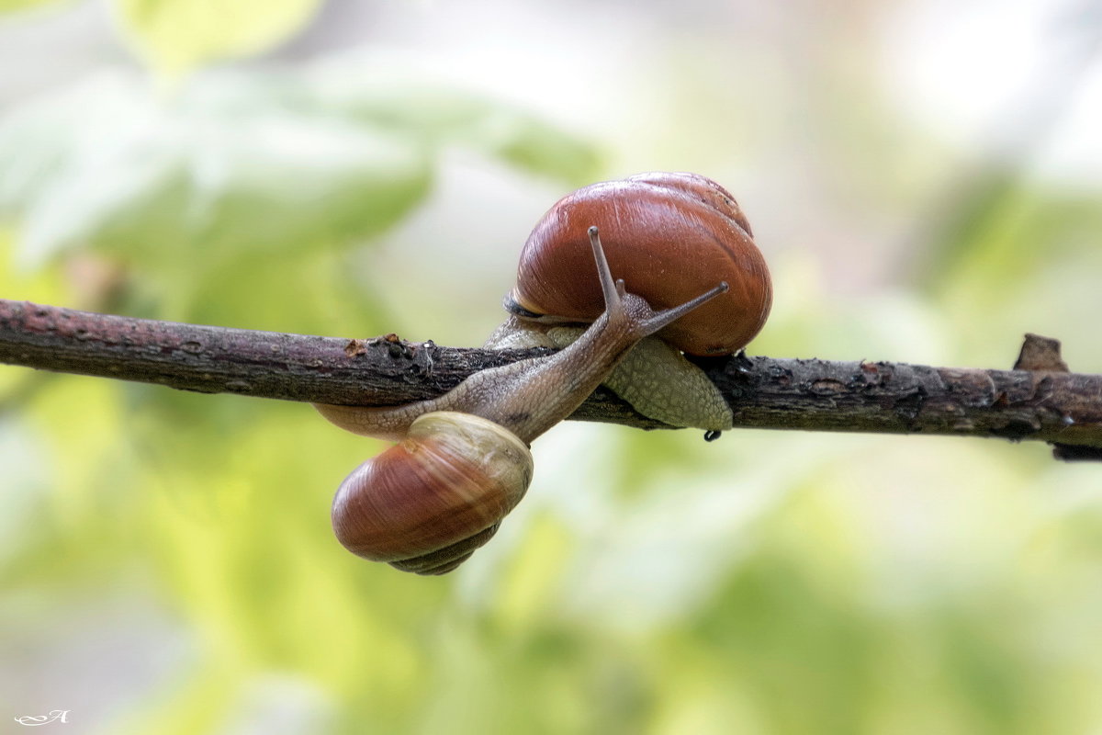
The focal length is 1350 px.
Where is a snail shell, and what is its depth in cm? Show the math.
Location: (650, 259)
Endpoints: (524, 243), (767, 272)
Apparent span = sqrt((767 - 524)**2 + (272 - 243)**2) = 245 px
Physical span ~ 2.1 cm
Depth = focal length * physical span / apparent span = 1350 * 2.1 / 245 = 11.6 cm
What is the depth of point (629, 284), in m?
0.116
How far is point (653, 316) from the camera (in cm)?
11.6
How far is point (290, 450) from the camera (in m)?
0.171
